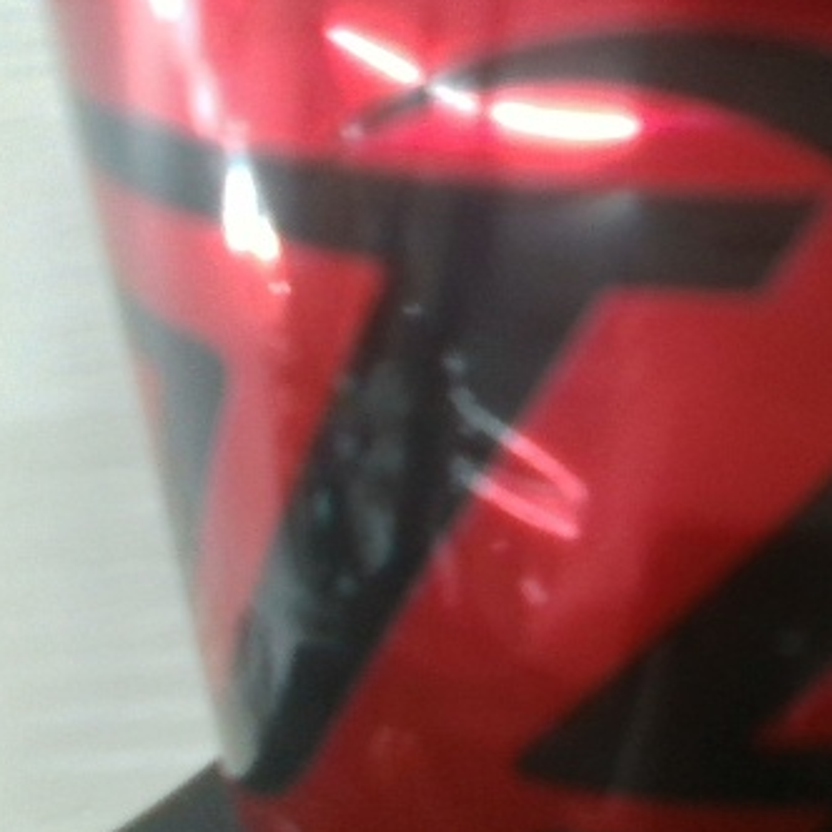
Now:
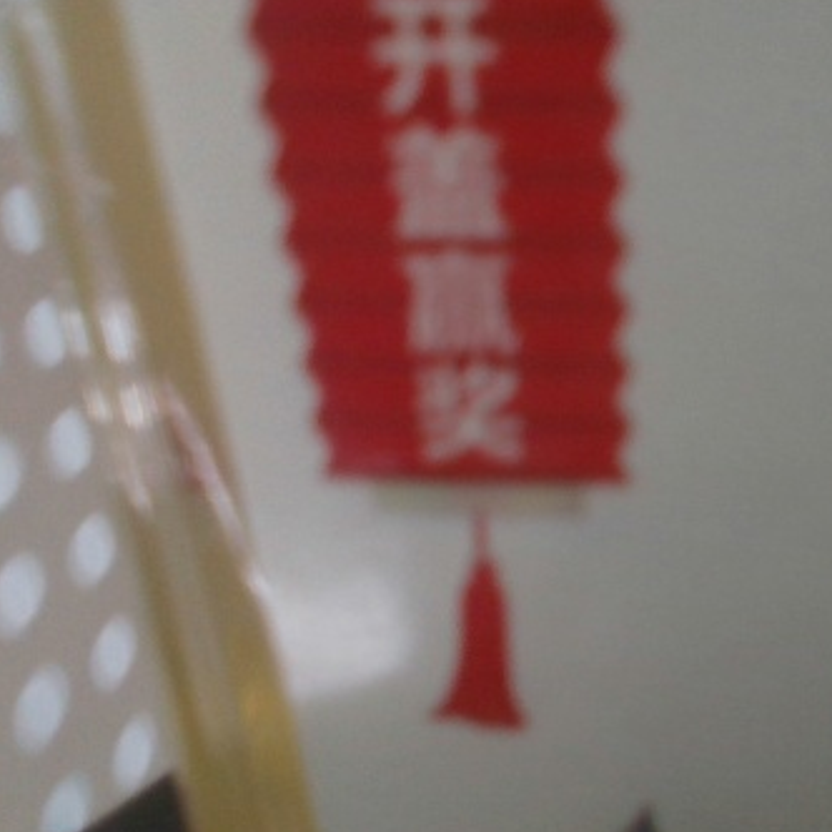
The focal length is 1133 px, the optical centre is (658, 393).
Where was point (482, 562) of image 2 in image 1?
out of view
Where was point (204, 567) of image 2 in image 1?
out of view
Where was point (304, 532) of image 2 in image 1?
out of view
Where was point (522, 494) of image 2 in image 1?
out of view
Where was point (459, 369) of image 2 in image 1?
out of view
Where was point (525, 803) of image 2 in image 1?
out of view
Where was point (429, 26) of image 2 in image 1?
out of view
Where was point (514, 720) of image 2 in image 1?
out of view
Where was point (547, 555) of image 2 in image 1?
out of view
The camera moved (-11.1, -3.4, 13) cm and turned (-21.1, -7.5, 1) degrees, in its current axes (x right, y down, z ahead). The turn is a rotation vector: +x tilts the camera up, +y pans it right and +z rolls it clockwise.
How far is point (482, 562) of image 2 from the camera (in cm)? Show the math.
Same point in image 1: out of view, so can't triangulate
Estimated depth ≈ 6.2 cm
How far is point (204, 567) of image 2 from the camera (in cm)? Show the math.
Same point in image 1: out of view, so can't triangulate
Estimated depth ≈ 14.7 cm
